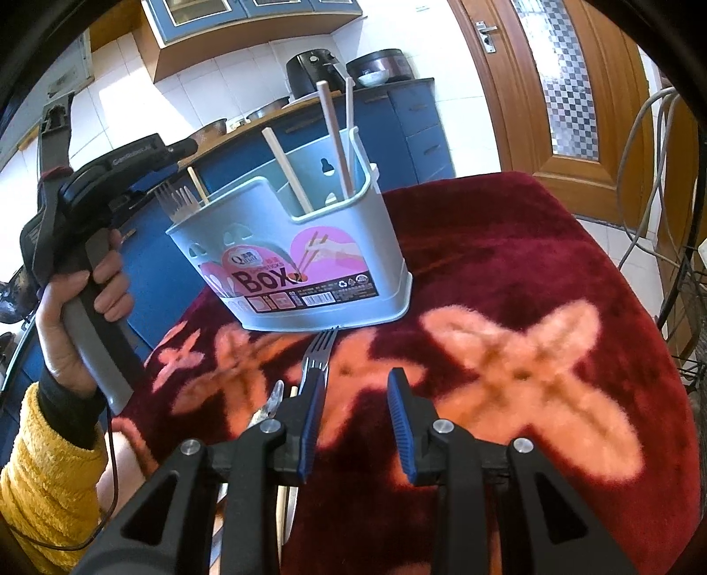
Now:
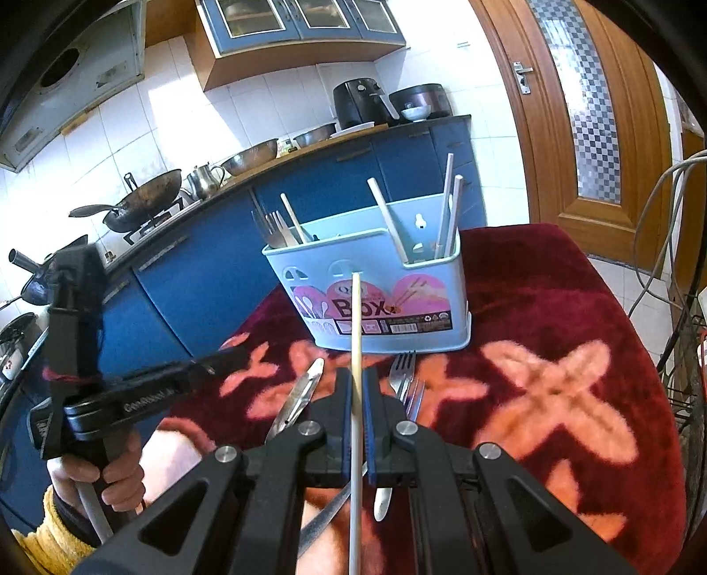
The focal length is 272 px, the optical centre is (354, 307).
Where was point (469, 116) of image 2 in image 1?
[431, 79]
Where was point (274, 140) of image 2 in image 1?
[222, 121]
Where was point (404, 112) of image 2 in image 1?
[361, 78]
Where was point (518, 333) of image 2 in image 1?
[475, 294]
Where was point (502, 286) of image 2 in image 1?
[454, 239]
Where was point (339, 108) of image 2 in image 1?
[293, 81]
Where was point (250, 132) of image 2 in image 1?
[203, 117]
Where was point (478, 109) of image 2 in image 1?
[441, 71]
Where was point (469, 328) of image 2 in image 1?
[408, 292]
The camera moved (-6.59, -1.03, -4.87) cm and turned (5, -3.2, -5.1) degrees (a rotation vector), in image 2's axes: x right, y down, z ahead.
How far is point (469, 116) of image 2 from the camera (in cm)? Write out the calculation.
In image 1: (431, 79)
Lens distortion: too large to triangulate
Depth by eye ≈ 111.6 cm
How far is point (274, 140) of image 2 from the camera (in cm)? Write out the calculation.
In image 1: (222, 121)
Lens distortion: too large to triangulate
Depth by eye ≈ 77.3 cm
